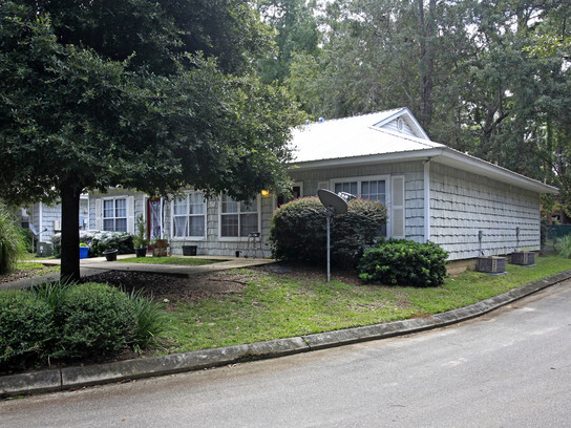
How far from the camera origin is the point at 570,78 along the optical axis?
17896mm

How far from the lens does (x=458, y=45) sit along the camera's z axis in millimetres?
21128

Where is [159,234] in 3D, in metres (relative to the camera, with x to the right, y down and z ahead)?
(-4.66, 0.76, 16.50)

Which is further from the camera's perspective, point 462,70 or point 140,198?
point 462,70

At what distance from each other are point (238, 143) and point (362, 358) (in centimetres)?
390

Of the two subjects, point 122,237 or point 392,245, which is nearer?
point 392,245

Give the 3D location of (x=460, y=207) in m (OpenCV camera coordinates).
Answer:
(4.90, -0.19, 12.61)

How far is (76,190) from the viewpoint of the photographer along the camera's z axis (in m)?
7.42

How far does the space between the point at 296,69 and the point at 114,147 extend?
23.3m

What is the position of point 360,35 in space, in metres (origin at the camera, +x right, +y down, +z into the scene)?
(3.82, -9.10, 22.87)

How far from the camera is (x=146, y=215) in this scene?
16.9 m

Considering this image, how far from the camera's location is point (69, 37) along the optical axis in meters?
7.02

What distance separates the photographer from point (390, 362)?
17.8 ft

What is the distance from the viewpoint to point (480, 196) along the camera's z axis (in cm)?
1393

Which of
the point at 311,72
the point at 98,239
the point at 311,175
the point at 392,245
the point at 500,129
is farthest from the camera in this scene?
the point at 311,72

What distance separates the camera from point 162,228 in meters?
16.3

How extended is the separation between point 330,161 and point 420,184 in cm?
233

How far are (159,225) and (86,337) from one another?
470 inches

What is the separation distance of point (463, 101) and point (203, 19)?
63.6 ft

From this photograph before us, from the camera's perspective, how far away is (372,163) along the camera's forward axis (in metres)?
11.4

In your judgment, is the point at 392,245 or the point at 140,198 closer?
the point at 392,245

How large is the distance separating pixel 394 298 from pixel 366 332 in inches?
84.6

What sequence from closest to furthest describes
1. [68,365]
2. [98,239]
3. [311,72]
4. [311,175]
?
[68,365], [311,175], [98,239], [311,72]
